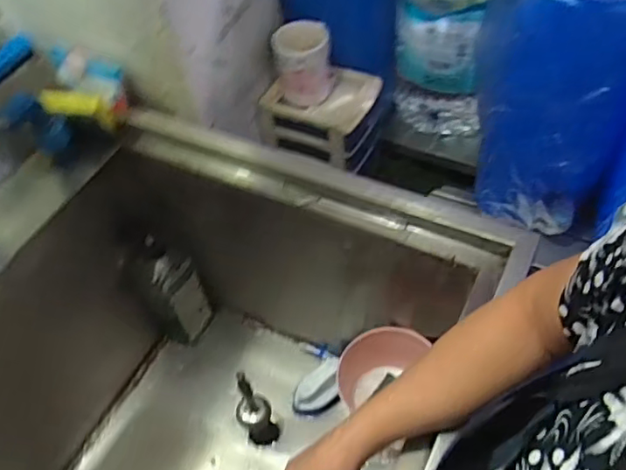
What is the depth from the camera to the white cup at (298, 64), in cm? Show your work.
Edges: (301, 19), (301, 109)
Real size across the line of sight ≈ 13.7 cm
Size in the image = 109 − 19 = 90 px
Focal length ≈ 590 px
Depth = focal length × real size / size in the image = 590 × 13.7 / 90 = 89.8 cm
